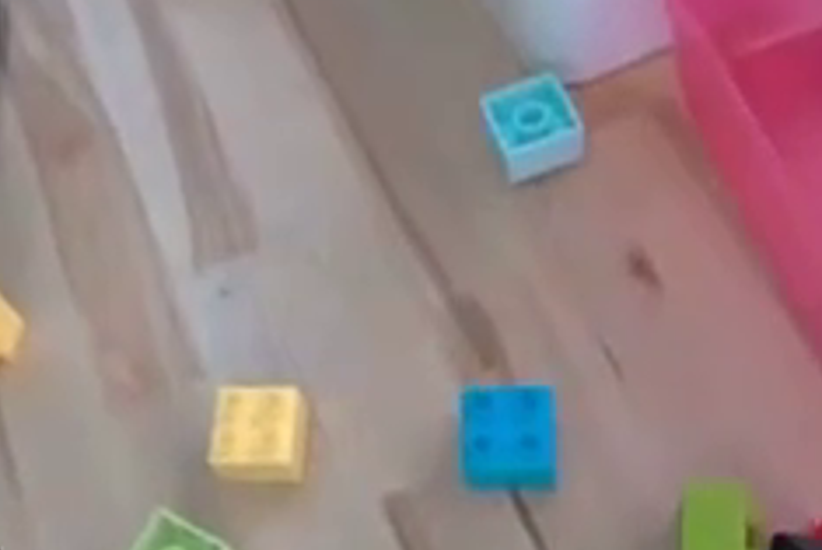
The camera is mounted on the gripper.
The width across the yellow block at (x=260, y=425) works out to 35 mm.
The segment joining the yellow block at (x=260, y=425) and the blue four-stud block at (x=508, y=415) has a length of 91 mm.
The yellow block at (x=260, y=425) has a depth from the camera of 425 mm.
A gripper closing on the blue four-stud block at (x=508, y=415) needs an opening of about 32 mm.
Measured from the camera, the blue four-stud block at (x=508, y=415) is 400 mm away.
